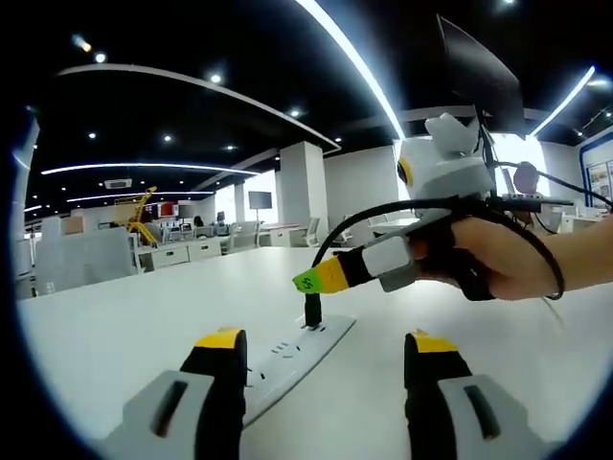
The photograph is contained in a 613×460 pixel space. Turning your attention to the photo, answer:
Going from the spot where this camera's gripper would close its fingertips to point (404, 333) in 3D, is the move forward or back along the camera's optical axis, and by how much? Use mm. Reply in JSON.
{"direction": "forward", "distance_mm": 36}

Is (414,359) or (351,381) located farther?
(351,381)

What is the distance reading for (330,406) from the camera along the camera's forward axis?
0.293 feet

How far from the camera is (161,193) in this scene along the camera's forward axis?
5.290 meters

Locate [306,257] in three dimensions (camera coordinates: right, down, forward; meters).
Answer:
(-0.043, 0.064, 0.592)

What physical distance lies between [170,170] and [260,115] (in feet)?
10.495

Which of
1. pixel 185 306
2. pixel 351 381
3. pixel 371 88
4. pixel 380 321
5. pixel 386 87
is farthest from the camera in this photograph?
pixel 386 87

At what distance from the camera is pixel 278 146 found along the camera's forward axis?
4.535 metres

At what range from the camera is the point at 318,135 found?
3.936 metres

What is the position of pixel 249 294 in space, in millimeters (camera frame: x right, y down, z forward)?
(-115, 95, 300)

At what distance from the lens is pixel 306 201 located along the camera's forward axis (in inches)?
162.24

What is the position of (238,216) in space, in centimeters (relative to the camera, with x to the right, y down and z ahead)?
(-267.3, -62.6, 614.9)

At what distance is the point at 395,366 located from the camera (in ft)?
0.392

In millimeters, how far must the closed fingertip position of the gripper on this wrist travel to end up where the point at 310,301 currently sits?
55

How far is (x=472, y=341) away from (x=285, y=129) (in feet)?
14.276

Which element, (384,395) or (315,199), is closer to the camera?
(384,395)

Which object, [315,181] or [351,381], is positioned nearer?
[351,381]

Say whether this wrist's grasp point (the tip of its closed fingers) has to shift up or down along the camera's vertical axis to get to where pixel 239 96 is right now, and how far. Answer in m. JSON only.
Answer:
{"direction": "up", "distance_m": 1.966}

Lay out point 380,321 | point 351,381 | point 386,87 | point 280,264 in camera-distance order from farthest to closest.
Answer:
1. point 386,87
2. point 280,264
3. point 380,321
4. point 351,381

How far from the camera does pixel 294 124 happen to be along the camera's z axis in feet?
11.574

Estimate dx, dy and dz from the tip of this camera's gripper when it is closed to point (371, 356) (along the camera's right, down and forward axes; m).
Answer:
(0.042, 0.046, 0.013)

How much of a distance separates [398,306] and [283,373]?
0.157m

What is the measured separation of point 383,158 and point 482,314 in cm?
502.6

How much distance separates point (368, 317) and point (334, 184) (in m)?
5.392

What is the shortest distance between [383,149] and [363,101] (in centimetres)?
184.4

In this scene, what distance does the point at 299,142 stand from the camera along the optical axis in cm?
444.8

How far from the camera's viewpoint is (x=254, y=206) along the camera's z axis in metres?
3.764
